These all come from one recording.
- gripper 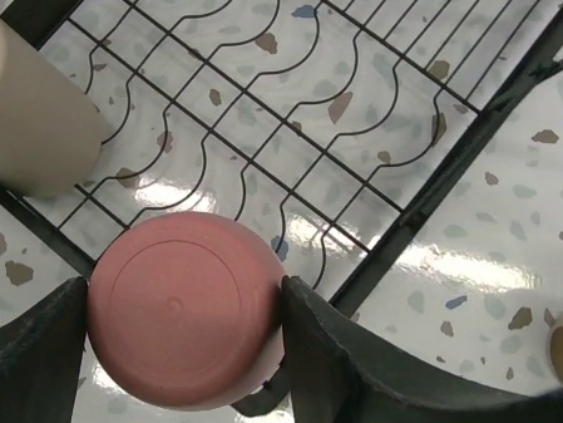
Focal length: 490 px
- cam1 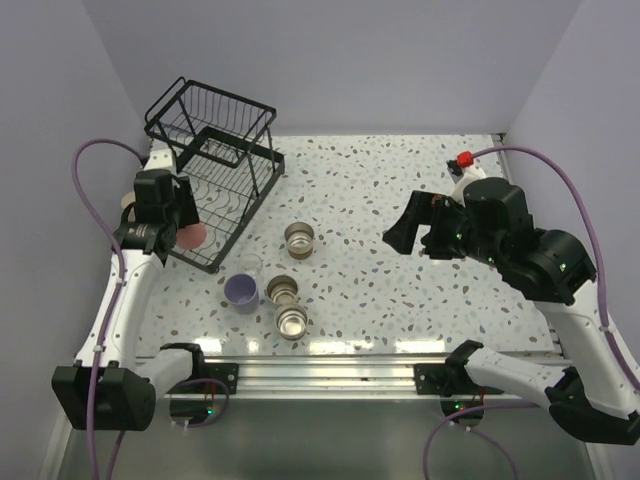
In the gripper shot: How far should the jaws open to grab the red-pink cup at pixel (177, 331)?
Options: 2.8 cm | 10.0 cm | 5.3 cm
5.3 cm
